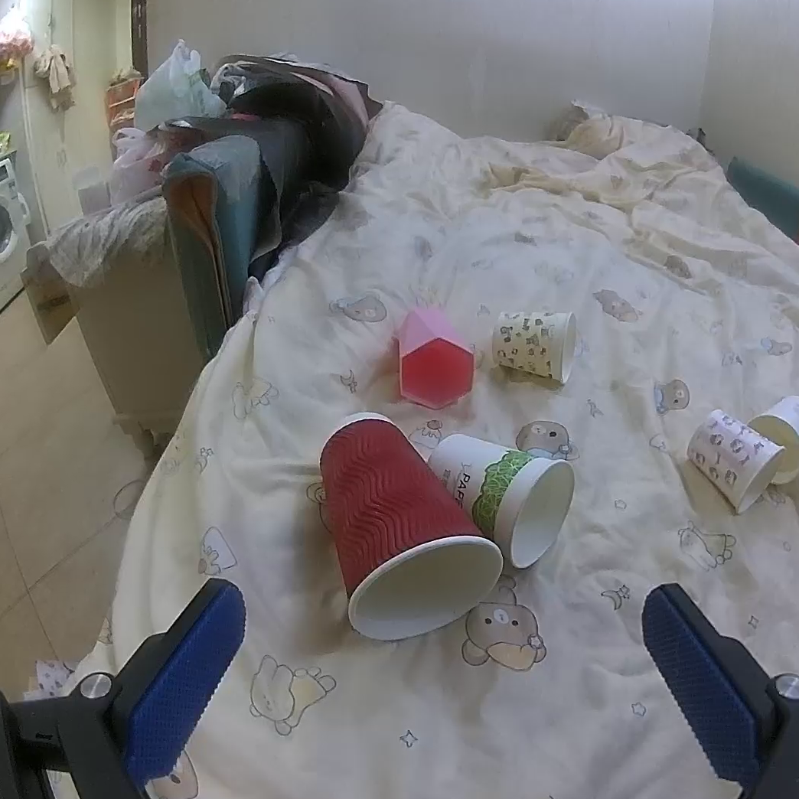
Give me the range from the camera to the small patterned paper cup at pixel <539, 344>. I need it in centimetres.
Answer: It's about 41.3 cm away.
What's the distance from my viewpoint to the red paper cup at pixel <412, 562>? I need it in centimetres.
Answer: The camera is 21.5 cm from the red paper cup at pixel <412, 562>.
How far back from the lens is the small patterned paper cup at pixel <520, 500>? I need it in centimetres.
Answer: It's roughly 25.8 cm from the lens.
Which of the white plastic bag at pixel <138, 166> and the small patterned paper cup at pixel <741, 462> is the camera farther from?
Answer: The white plastic bag, I'd say.
